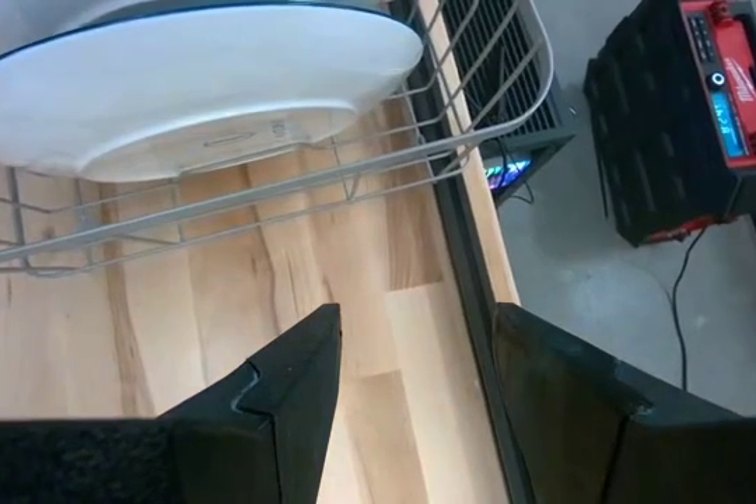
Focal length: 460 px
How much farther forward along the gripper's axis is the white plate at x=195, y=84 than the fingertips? approximately 7.2cm
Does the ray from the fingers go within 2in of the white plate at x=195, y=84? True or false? false
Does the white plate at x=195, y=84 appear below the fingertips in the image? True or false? false
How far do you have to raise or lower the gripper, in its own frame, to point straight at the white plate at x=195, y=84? up: 5.4cm
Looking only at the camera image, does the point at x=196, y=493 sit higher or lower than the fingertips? lower
